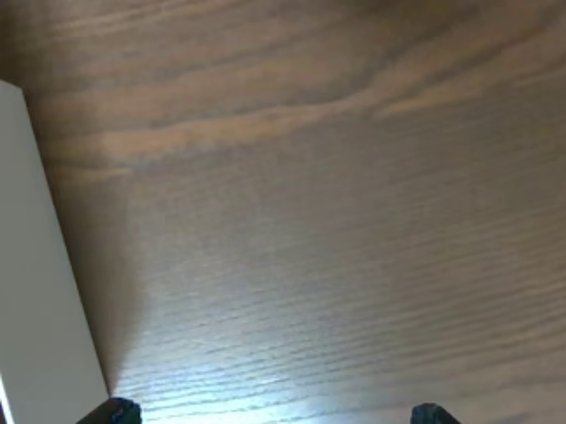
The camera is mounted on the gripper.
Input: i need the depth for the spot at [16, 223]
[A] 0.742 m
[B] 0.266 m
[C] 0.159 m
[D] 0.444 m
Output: B
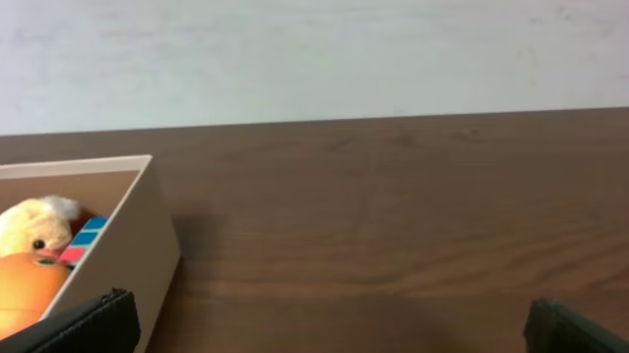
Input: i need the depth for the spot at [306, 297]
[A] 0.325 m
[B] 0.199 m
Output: A
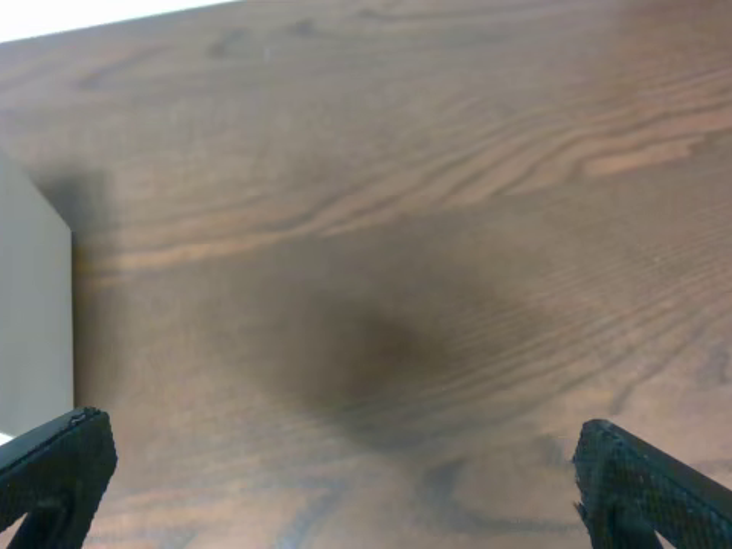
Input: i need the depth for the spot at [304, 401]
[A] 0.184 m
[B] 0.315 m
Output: B
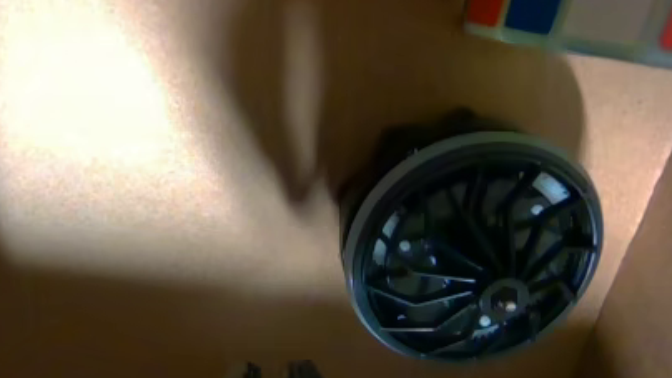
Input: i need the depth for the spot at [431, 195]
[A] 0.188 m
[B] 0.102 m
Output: B
